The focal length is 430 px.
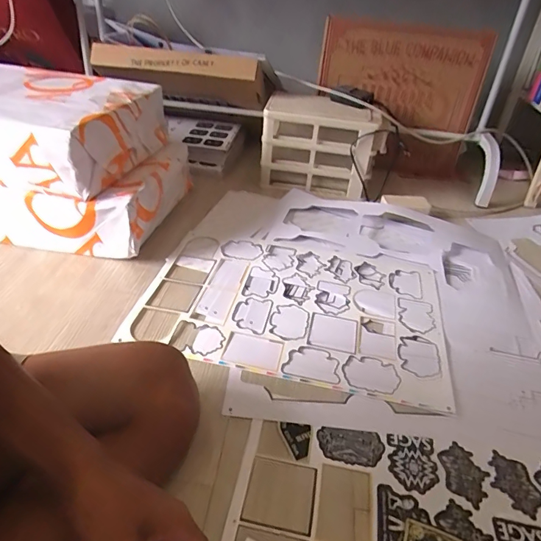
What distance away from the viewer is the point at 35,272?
73.7 cm

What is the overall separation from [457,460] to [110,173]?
700mm

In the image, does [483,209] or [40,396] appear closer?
[40,396]

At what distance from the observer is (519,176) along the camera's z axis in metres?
1.159

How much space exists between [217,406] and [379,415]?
0.208 m

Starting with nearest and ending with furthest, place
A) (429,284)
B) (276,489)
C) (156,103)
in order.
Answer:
(276,489) → (429,284) → (156,103)

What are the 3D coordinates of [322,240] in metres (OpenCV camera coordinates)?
(0.104, -0.060, 0.858)

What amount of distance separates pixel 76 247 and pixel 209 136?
1.665ft

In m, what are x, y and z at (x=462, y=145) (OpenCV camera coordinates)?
(0.504, -0.327, 1.131)

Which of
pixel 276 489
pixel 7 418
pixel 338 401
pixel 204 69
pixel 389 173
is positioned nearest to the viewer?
pixel 7 418

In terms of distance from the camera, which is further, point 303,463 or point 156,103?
point 156,103

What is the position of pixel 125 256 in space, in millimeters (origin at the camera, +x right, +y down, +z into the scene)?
(-257, -25, 760)

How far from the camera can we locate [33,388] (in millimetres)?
345

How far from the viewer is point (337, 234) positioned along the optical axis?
888 mm

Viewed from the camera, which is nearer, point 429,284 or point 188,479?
point 188,479

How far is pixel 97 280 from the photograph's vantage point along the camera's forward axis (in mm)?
719

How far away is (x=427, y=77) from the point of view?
42.42 inches

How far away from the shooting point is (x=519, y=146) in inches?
46.08

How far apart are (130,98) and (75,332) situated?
460 mm

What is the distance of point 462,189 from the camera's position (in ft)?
3.522

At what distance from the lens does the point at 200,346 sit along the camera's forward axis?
622 millimetres

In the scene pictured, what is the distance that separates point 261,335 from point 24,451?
1.217 feet

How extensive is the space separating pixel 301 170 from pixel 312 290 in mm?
397
